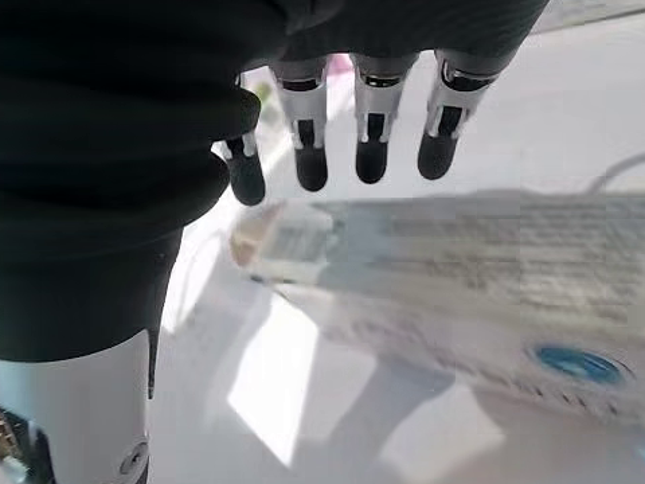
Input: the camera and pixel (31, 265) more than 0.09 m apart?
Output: no
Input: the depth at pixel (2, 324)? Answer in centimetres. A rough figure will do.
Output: 6 cm
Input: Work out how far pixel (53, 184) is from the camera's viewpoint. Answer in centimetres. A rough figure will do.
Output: 5 cm
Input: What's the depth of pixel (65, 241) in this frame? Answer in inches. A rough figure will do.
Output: 2 in
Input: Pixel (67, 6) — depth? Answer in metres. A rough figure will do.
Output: 0.04 m
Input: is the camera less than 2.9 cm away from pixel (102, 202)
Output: no
